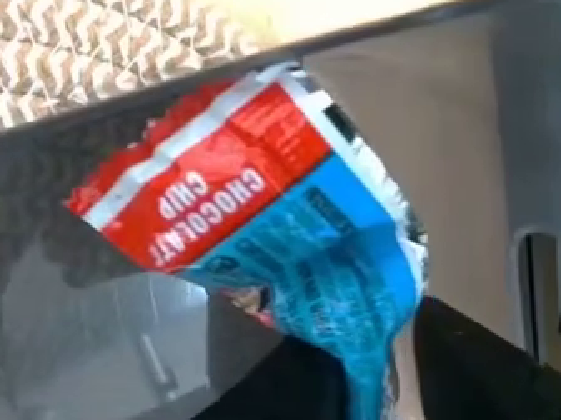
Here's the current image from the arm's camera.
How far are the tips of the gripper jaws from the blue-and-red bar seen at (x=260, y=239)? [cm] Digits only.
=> 4
